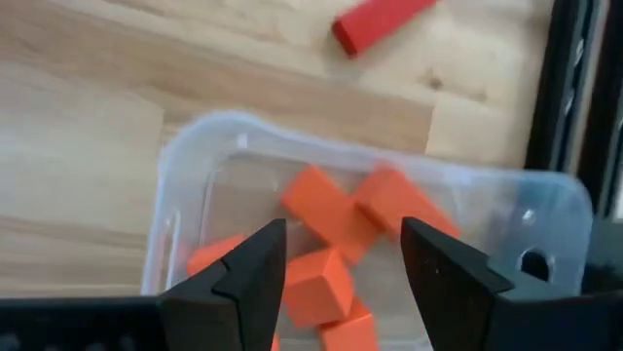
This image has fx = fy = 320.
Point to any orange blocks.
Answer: (331, 216)
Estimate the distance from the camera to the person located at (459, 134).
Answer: I can't tell, because I don't see any person.
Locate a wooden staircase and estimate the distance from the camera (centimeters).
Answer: No wooden staircase in view, so I can't say.
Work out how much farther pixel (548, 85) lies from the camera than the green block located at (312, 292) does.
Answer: I can't spot any green block.
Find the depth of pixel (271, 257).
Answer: approx. 8.3 cm
